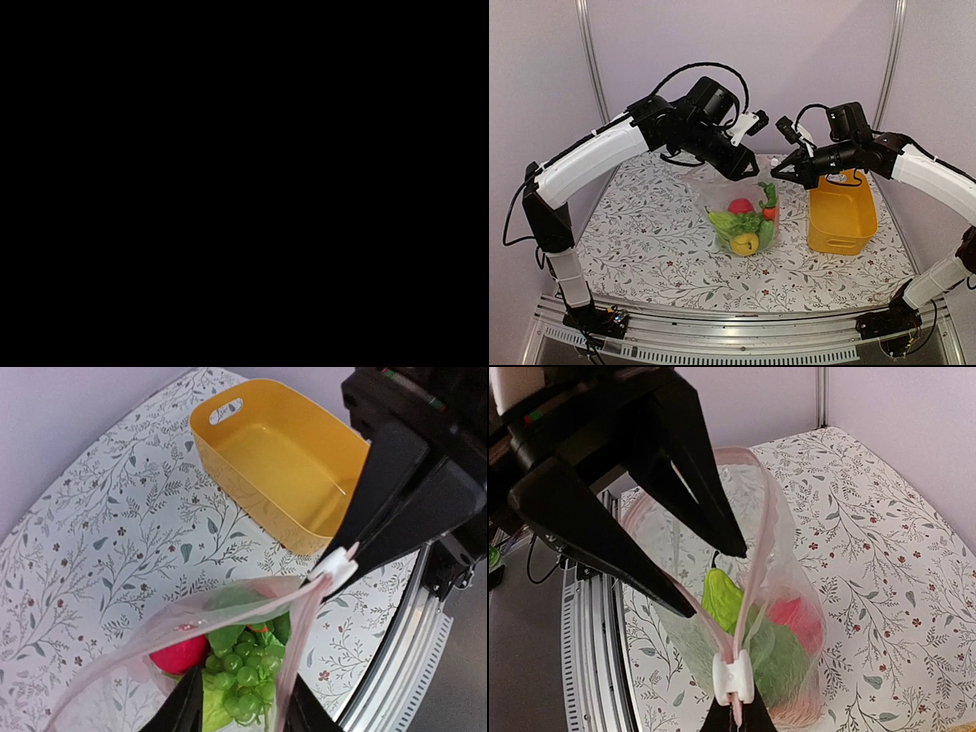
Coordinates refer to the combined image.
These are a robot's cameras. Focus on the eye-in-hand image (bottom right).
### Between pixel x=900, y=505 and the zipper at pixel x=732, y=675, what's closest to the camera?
The zipper at pixel x=732, y=675.

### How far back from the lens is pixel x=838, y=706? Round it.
30 cm.

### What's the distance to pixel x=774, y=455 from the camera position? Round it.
67 cm.

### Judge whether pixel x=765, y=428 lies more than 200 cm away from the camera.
No.

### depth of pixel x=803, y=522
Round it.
51 cm.

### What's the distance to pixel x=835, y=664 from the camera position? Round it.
34 cm.

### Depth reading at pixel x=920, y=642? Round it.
32 cm.

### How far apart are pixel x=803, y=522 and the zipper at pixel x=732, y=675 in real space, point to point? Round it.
46 cm.

